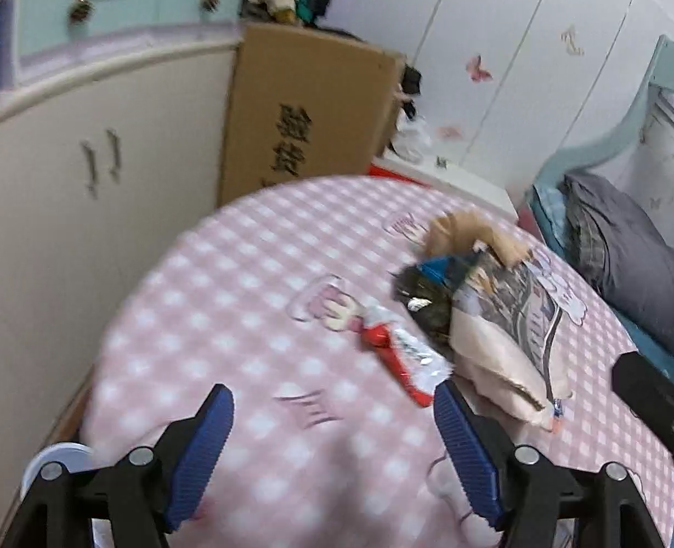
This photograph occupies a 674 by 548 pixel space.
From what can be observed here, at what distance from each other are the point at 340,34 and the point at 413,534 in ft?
5.045

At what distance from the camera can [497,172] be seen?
148.7 centimetres

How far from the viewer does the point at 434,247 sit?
11.05 inches

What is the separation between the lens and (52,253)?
0.478 m

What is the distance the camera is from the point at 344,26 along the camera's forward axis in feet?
3.991

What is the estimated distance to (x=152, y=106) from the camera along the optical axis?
0.606 m

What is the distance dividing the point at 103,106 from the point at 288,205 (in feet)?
1.646

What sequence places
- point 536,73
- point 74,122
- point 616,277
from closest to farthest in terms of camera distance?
point 74,122 → point 616,277 → point 536,73

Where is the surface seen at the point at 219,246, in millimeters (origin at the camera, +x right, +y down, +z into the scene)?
(-89, -22, 245)

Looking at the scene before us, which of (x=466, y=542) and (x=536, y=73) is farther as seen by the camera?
(x=536, y=73)

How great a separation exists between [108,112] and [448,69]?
1.347m

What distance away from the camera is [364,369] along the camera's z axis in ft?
0.656

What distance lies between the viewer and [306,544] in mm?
118

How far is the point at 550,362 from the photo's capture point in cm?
22.0

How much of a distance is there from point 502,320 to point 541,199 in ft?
4.882

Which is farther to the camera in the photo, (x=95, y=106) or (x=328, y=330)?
(x=95, y=106)

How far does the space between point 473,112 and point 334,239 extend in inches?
56.29

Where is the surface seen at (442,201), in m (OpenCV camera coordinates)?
(0.132, -0.093, 0.405)

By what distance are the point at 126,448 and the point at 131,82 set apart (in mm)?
686

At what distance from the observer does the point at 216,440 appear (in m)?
0.092

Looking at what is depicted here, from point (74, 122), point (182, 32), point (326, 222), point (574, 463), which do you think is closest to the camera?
point (574, 463)

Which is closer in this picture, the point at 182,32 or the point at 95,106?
the point at 95,106

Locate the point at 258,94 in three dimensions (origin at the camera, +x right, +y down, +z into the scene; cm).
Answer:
(-22.5, -52.5, 86.3)
